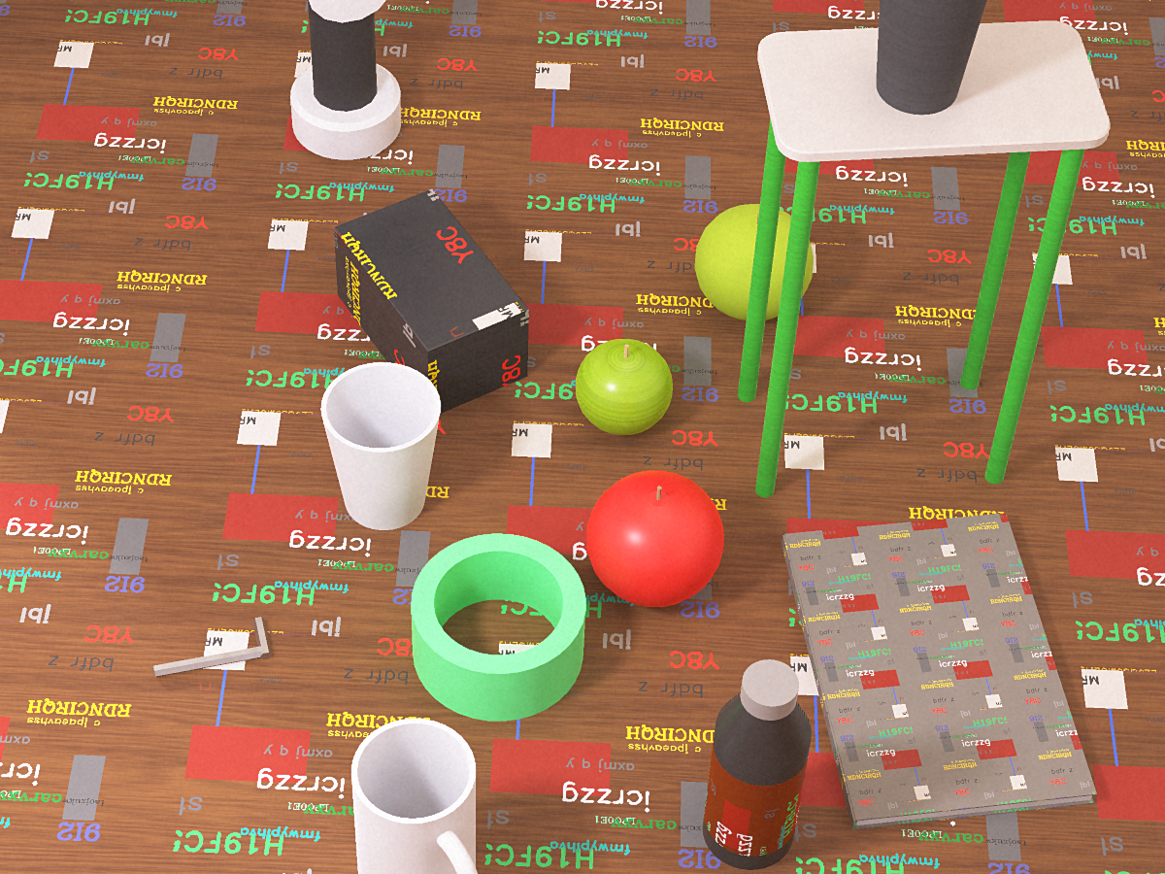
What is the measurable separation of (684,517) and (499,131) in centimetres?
43.2

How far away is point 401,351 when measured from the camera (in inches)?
64.51

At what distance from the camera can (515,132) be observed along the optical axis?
1822 mm

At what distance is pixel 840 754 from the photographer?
4.833ft

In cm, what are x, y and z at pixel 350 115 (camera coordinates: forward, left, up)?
(177.7, 16.2, 22.5)

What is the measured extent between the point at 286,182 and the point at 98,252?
142 mm

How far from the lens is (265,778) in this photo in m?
1.462

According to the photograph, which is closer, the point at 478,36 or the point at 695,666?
the point at 695,666

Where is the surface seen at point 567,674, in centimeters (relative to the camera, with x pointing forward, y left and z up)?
(149.2, 0.9, -13.9)

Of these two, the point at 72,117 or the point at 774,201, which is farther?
the point at 72,117

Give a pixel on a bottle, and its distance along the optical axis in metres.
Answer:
(757, 769), 1.356 metres

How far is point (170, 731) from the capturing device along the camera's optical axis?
4.858 ft

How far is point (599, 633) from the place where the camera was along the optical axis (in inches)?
60.48

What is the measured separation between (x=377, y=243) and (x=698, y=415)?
237 mm

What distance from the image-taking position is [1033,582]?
1.572 metres

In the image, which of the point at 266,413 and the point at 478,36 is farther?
the point at 478,36

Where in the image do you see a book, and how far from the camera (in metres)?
(934, 672), 1.513 metres

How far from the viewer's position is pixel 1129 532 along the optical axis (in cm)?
160.0

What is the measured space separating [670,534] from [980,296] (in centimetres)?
27.4
